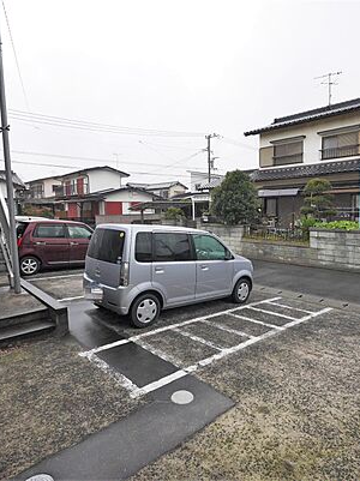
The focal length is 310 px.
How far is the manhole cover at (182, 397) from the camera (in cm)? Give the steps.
Endpoints: (170, 397), (194, 397)
True span ≈ 21.9 cm
Apparent span = 194 − 170 = 24 px
Distance from the camera = focal length × true span ÷ apparent span = 310 × 21.9 ÷ 24 = 282.9 cm
